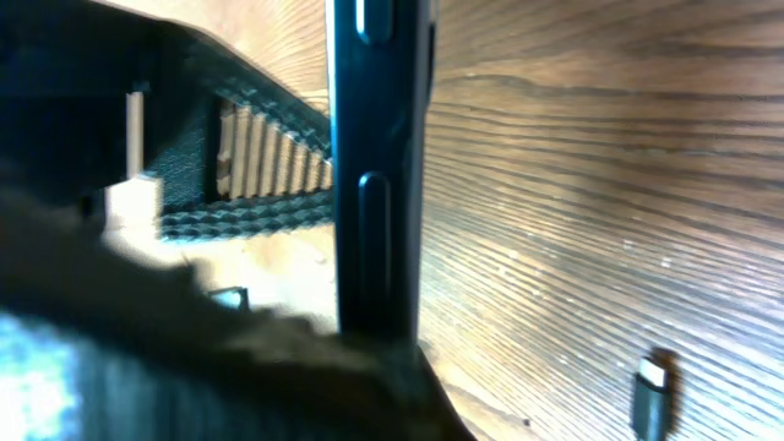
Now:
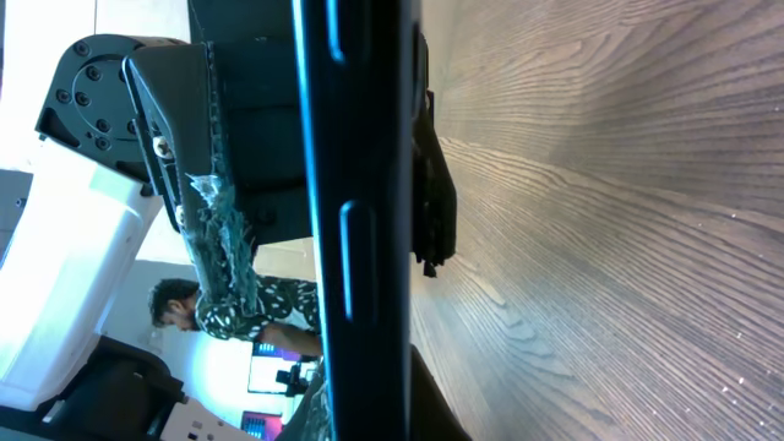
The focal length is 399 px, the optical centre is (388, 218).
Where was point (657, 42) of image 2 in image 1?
out of view
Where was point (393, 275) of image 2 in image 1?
on the gripper
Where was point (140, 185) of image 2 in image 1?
moved
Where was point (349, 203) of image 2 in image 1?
moved
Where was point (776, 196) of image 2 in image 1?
[498, 38]
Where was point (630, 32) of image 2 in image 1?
out of view
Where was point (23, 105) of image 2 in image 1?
out of view
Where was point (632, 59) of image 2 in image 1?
out of view
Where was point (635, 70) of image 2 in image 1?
out of view
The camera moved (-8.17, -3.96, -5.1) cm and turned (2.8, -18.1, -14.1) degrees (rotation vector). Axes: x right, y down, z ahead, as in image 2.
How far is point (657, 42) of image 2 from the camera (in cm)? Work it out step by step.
Match in image 1: out of view, so can't triangulate
Depth ≈ 28.9 cm
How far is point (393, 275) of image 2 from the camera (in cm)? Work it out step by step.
Match in image 1: it moves with the camera, so can't triangulate
Depth ≈ 5.2 cm
